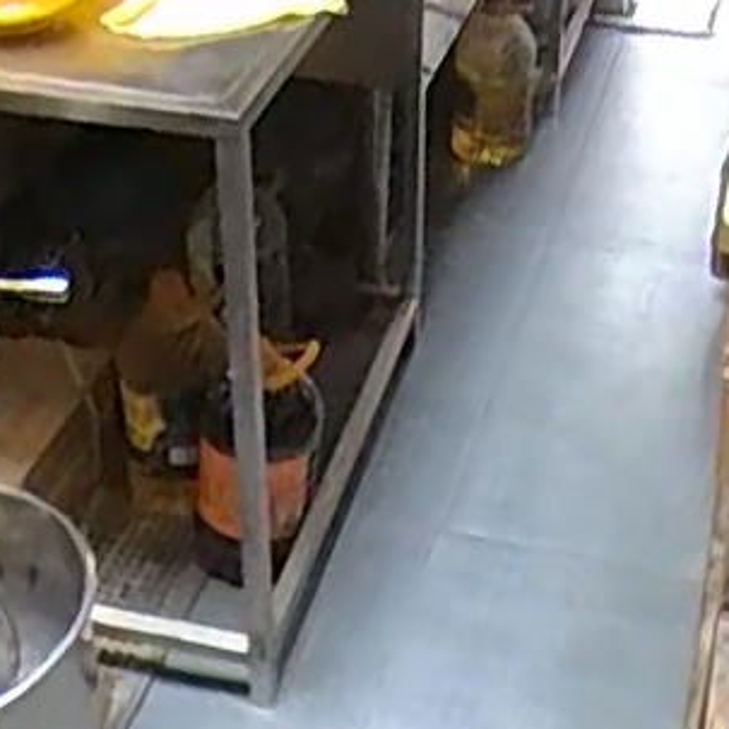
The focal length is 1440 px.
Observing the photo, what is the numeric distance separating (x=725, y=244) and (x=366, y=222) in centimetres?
62.6

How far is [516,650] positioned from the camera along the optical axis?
190.3 centimetres

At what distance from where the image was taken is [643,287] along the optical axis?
257.2 cm

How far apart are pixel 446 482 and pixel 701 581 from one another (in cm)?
38.0

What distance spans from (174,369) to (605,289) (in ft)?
3.03

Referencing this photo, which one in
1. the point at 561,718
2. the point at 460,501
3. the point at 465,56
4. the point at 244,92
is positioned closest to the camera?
the point at 244,92

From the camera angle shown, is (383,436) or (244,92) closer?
(244,92)

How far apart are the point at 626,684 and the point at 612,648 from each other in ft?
0.20

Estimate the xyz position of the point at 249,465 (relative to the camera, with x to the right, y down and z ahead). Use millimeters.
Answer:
(-130, 112, 1637)

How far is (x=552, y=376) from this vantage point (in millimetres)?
2397

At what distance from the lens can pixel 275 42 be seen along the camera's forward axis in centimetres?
146.1

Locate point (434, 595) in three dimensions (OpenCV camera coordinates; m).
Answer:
(0.092, 0.302, 1.928)

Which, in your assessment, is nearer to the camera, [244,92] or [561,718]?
[244,92]

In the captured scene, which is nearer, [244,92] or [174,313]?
[244,92]

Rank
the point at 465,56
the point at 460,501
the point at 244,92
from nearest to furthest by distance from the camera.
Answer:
the point at 244,92 → the point at 460,501 → the point at 465,56

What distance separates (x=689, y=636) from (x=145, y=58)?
1.01m

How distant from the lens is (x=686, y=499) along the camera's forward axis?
7.144ft

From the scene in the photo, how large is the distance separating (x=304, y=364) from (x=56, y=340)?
1.211 feet

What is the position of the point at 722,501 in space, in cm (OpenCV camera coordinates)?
(49.2, 18.7, 199.5)

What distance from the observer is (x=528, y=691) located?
185.8 cm

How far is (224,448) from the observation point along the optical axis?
1.91 m

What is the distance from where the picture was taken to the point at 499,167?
2.81 m

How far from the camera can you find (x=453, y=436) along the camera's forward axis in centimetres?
221.7
